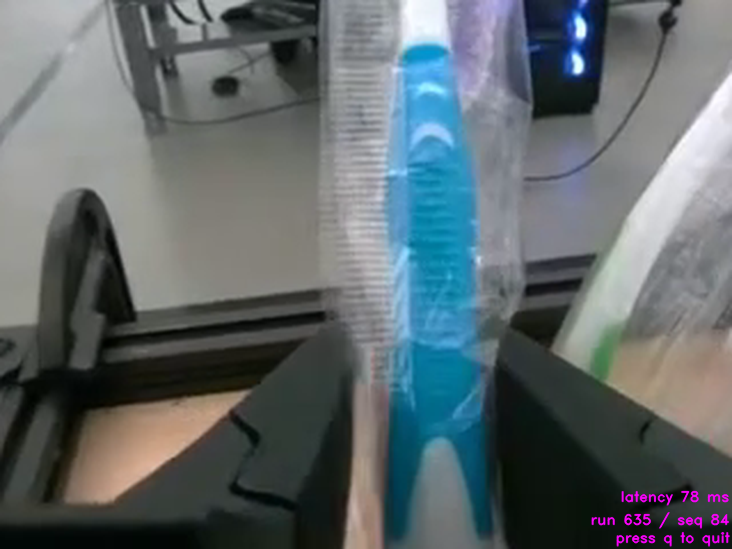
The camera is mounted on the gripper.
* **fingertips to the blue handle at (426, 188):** 27 millimetres
